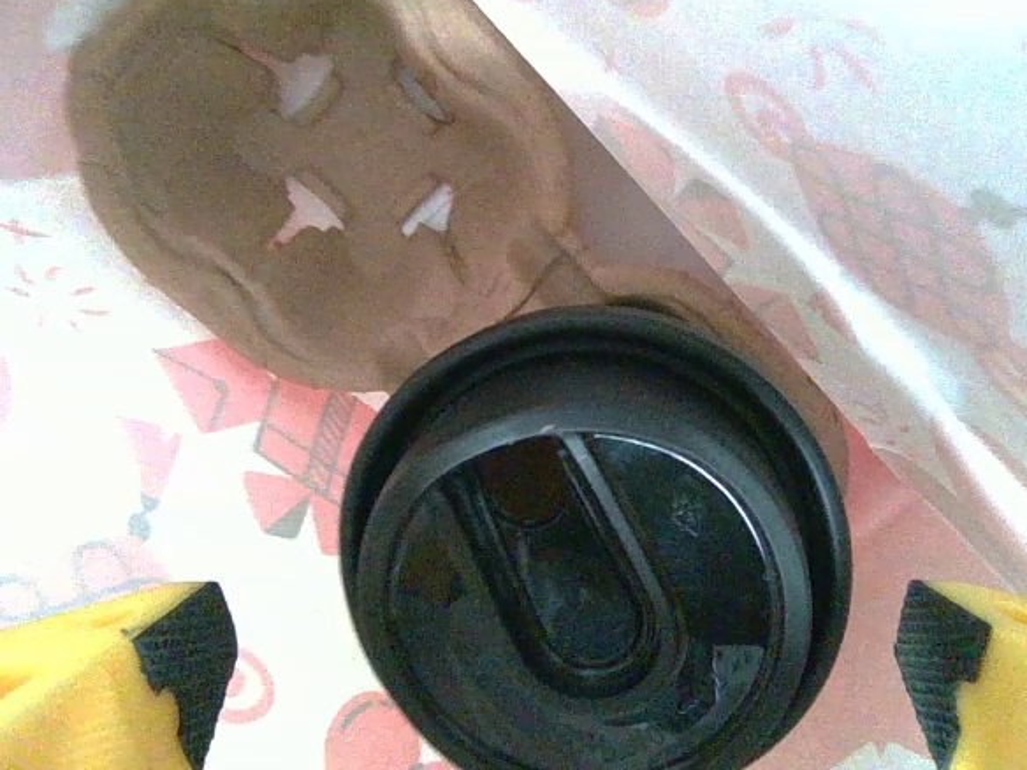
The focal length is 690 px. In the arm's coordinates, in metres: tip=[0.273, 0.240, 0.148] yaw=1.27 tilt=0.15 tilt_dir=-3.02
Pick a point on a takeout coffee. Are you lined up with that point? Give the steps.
Takeout coffee: pixel (598, 542)
Where the gripper would land: (573, 542)
Gap right in the picture ~ 0.005 m
Gap up in the picture ~ 0.001 m
Picture right, in the arm's axes = (cos(yaw), sin(yaw)) = (cos(1.27), sin(1.27)) = (0.296, 0.955)
Picture up, in the arm's axes = (-sin(yaw), cos(yaw)) = (-0.955, 0.296)
Move = gap right * picture right + gap up * picture up = 0.005 * (0.296, 0.955) + 0.001 * (-0.955, 0.296) = (0.001, 0.005) m
Goal = tip + move = (0.273, 0.240) + (0.001, 0.005) = (0.274, 0.245) m
Length of the move = sqrt(0.001**2 + 0.005**2) = 0.005 m
Lined up (within 0.02 m)? 0.005 < 0.02, so yes
